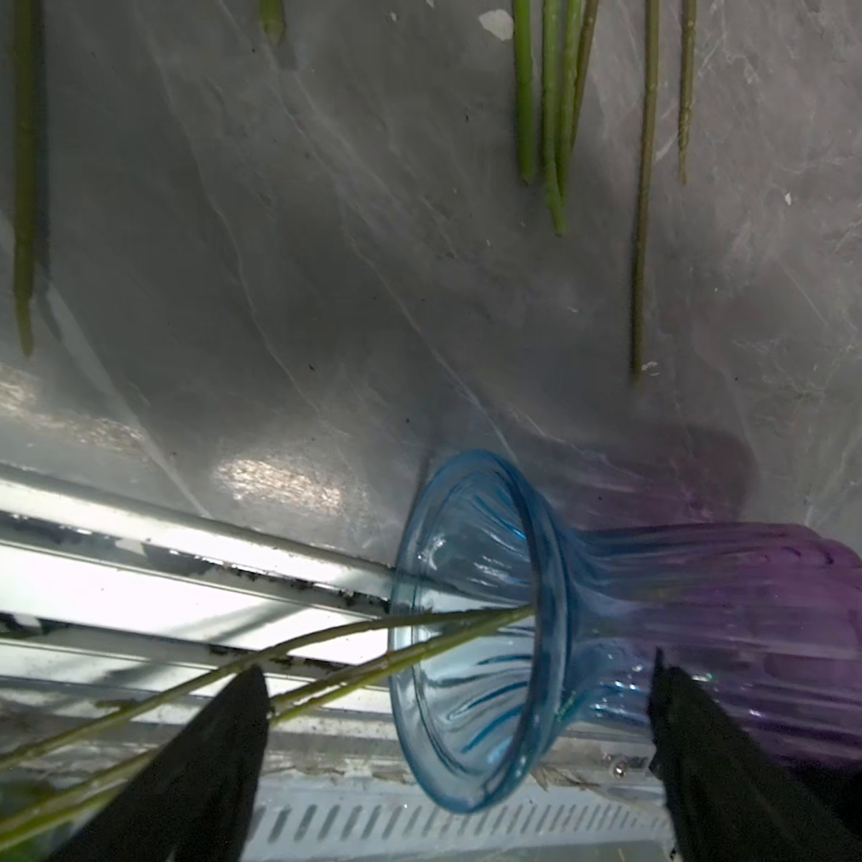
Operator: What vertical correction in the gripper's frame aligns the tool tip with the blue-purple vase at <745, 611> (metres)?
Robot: 0.061 down
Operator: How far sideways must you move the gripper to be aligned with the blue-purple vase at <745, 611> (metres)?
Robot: 0.113 to the right
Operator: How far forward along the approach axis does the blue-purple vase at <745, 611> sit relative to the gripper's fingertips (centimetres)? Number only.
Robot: 7.4
